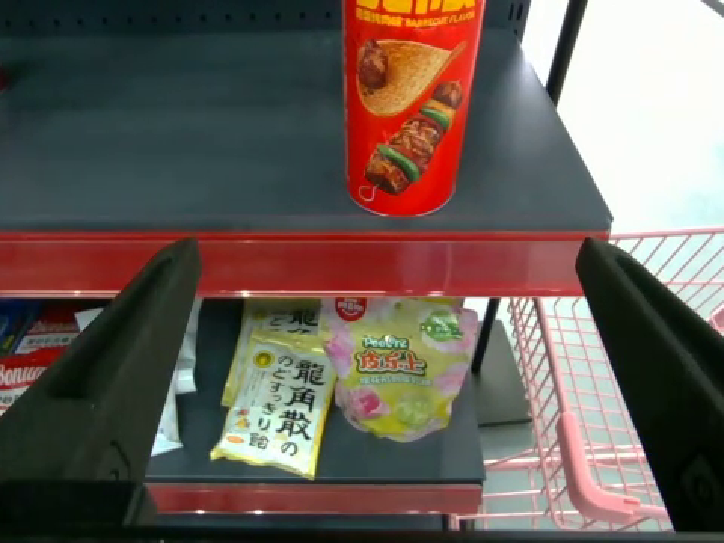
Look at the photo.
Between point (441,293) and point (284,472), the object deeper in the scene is point (284,472).
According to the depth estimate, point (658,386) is 9.4 centimeters from the camera.
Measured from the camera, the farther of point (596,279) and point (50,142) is point (50,142).
